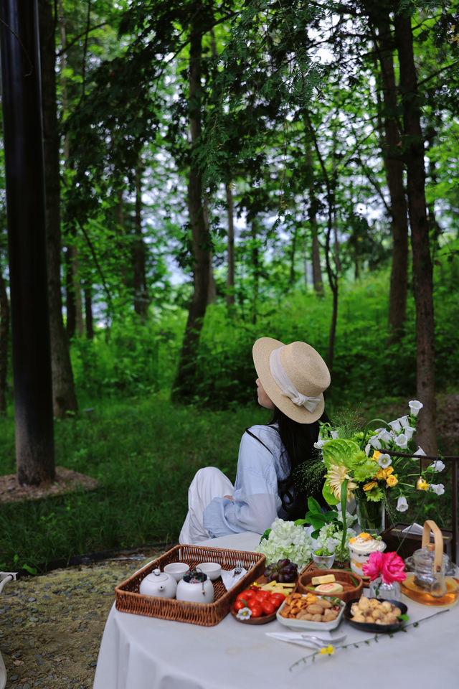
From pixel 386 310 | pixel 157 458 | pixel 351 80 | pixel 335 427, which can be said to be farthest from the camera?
pixel 386 310

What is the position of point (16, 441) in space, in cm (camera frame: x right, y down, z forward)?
(-197, 90, 534)

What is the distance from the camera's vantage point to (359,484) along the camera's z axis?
2.06 metres

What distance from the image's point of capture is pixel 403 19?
452 cm

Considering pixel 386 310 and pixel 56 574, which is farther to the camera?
pixel 386 310

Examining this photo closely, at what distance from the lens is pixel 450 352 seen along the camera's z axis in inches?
366

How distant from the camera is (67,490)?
208 inches

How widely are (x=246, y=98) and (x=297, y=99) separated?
0.74m

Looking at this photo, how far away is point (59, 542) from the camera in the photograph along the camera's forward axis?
4.36m

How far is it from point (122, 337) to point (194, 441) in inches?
240

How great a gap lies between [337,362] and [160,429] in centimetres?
357

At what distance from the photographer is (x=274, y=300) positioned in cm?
1370

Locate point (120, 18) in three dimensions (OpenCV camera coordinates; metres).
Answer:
(-1.52, -4.53, 8.04)

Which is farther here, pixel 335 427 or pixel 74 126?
pixel 74 126

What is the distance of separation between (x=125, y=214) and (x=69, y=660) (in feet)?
51.1

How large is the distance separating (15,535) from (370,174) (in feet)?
16.5

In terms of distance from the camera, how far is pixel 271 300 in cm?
1298

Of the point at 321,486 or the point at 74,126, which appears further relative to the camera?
the point at 74,126

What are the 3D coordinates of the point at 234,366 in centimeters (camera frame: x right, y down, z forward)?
(9, 38, 1008)

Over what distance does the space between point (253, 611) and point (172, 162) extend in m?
15.6

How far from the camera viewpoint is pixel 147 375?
12156mm

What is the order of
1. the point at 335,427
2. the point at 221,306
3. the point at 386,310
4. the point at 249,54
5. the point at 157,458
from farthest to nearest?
the point at 221,306, the point at 386,310, the point at 157,458, the point at 249,54, the point at 335,427

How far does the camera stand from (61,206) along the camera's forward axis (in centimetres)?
919
